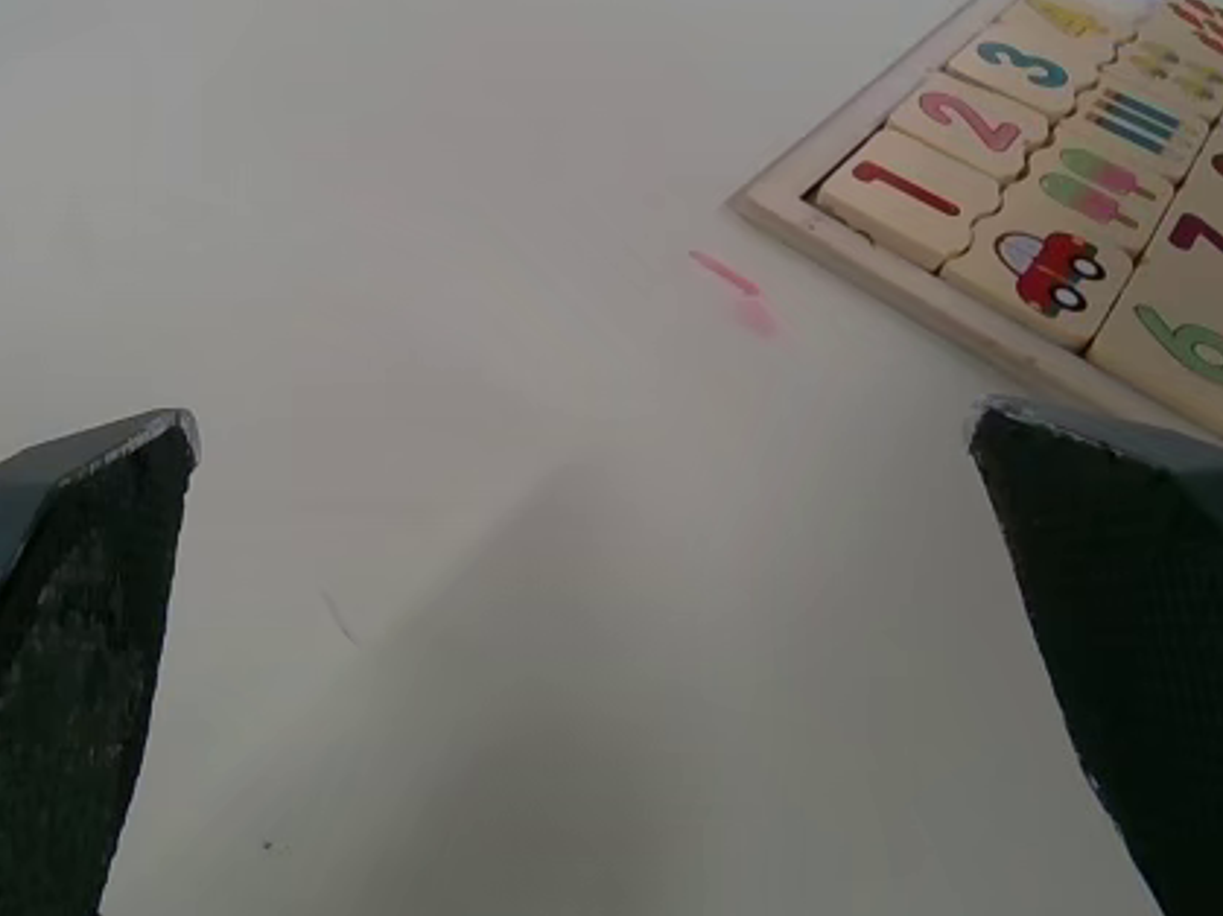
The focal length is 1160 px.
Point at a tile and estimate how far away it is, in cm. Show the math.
Location: (917, 199)
Opposite edges: (844, 165), (969, 228)
Apparent size = √((969 - 844)² + (228 - 165)²) = 140 px
Real size ≈ 2.7 cm
Distance from the camera = focal length · real size / apparent size = 1160 · 2.7 / 140 = 22.4 cm
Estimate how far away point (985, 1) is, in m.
0.301
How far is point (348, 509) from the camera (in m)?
0.155
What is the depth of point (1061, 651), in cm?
8.8
